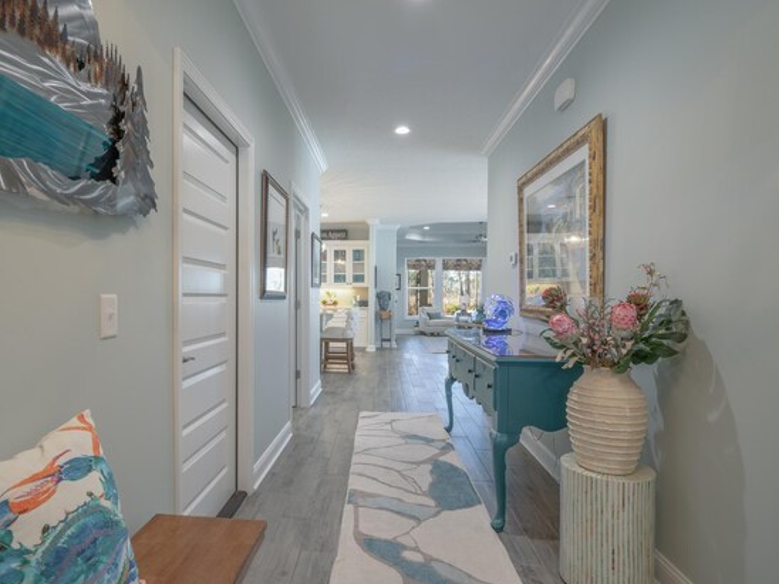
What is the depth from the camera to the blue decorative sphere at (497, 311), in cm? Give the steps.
Edge pixels: (498, 294), (498, 331)
Actual size parallel to the image plane ≈ 27.9 cm
Size in pixels = 331 - 294 = 37 px
Focal length ≈ 400 px
Distance = focal length × actual size / size in pixels = 400 × 27.9 / 37 = 301.6 cm
